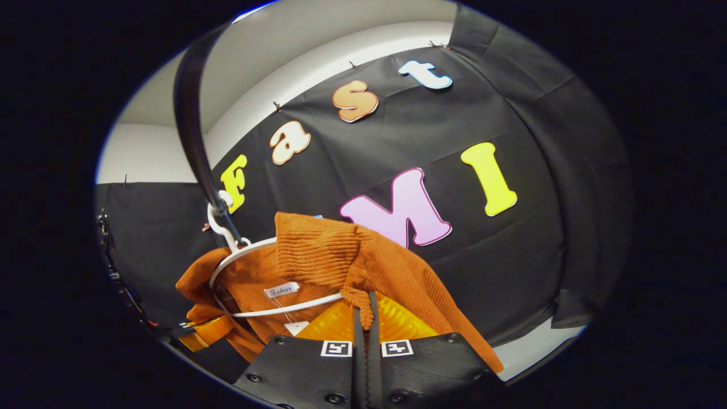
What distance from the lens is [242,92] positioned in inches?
52.80

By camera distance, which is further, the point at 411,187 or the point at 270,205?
the point at 270,205

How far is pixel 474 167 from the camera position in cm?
57.3

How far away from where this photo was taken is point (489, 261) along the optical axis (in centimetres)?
55.9

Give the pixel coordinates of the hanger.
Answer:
[262, 245]

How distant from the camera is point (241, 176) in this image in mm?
896

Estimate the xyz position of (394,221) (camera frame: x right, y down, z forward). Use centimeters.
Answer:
(10.6, 5.0, 64.9)

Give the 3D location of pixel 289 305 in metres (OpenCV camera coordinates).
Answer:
(-0.094, 0.136, 0.182)

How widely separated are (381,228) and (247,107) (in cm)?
174.8

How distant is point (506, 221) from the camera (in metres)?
0.538

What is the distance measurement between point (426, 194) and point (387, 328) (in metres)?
0.586

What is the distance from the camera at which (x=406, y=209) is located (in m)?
0.636

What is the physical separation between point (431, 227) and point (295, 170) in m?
0.650

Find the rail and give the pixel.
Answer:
(191, 130)

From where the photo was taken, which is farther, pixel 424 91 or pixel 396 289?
pixel 424 91

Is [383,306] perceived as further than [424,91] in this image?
No

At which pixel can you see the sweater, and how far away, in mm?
[397,273], 135 mm

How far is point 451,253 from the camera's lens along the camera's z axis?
595 millimetres

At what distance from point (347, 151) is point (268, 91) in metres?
1.301

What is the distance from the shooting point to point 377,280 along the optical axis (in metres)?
0.135
